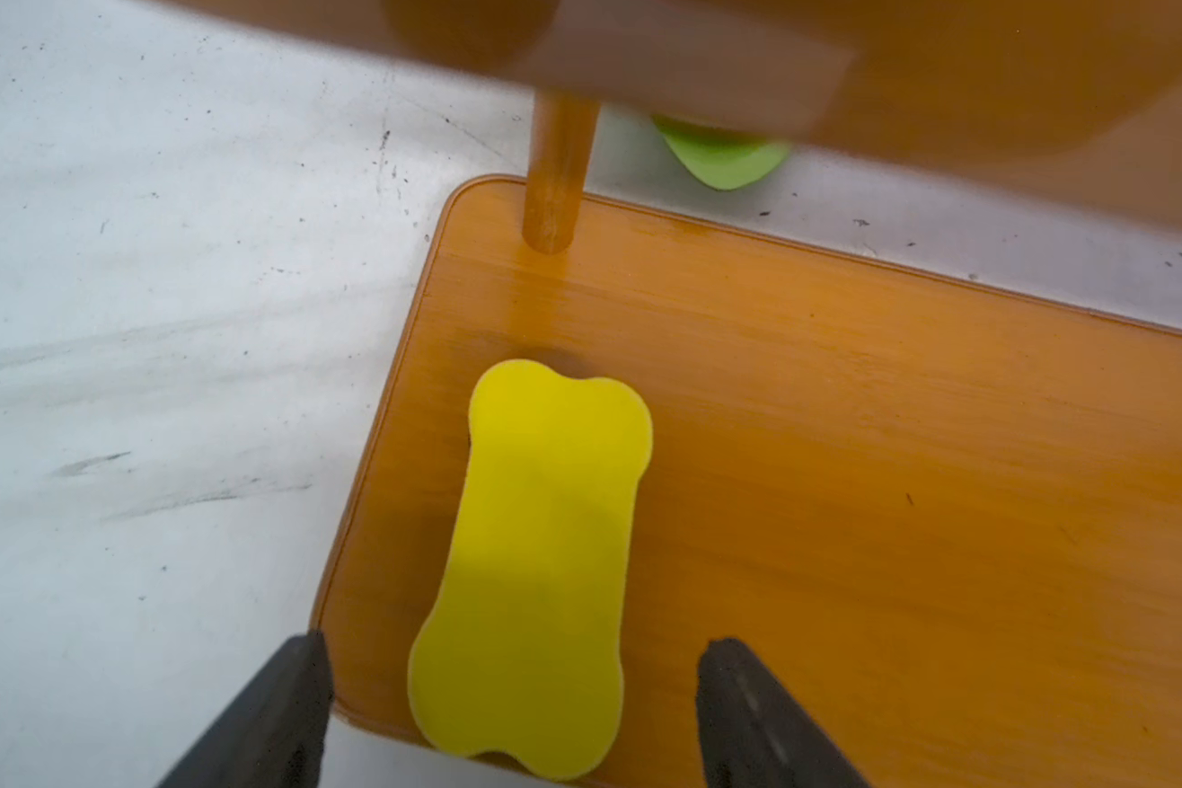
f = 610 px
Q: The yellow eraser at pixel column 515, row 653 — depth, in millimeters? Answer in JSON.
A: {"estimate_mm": 111}
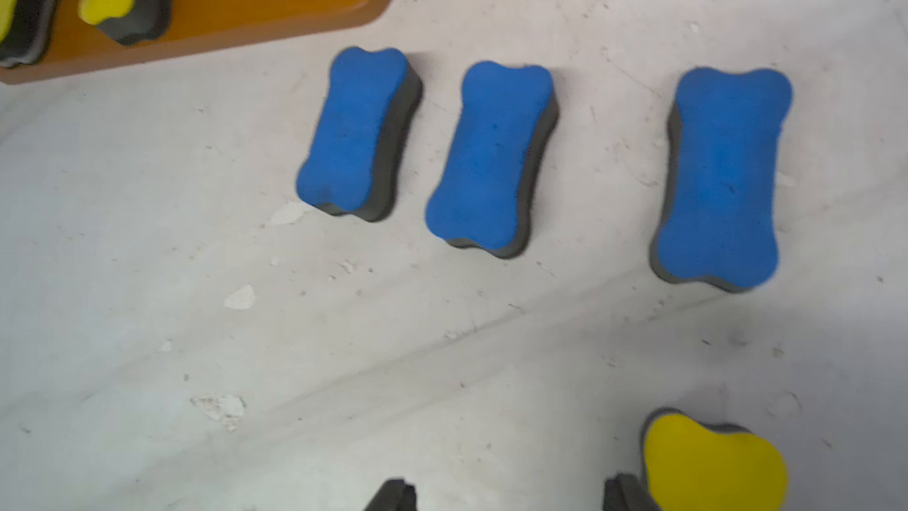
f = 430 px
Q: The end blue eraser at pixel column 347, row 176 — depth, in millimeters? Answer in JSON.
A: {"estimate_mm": 179}
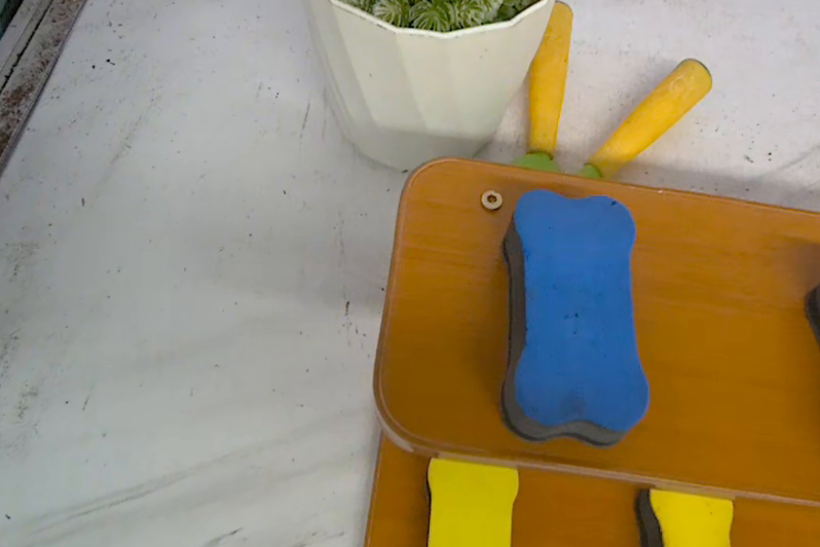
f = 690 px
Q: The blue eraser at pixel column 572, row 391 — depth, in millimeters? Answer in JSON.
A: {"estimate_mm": 187}
